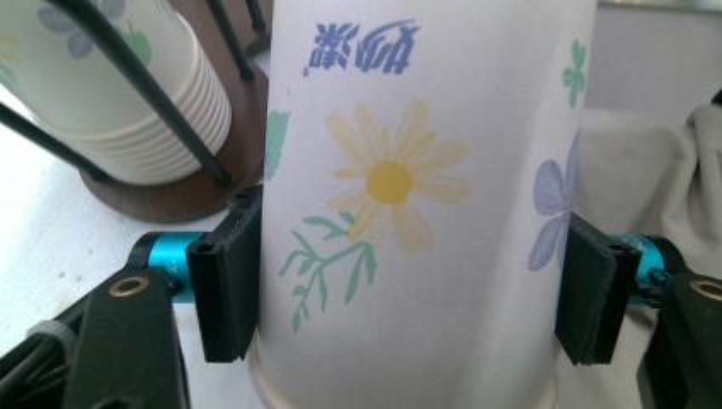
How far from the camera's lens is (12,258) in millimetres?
183

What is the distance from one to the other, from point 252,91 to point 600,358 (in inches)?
7.61

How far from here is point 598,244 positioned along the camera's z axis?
0.200 feet

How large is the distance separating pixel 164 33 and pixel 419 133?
0.13m

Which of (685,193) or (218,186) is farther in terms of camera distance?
(685,193)

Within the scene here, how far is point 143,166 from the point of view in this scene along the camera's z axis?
16.3 cm

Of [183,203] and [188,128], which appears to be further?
[183,203]

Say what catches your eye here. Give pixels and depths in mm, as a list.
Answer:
- flowered cup (401, 179): 47 mm

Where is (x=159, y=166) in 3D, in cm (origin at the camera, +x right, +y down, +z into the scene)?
(-9.2, -1.8, 16.8)

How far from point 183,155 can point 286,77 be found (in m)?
0.14

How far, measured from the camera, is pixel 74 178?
199mm

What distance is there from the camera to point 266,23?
221mm

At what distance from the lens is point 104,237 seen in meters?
0.18

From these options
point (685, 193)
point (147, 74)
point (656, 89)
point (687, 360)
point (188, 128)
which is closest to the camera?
point (687, 360)

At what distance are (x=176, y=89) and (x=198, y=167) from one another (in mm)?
46

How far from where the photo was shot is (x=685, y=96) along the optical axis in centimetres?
43.4

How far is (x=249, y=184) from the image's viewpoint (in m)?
0.19

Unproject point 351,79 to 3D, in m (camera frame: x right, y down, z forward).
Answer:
(-0.001, -0.015, 0.046)
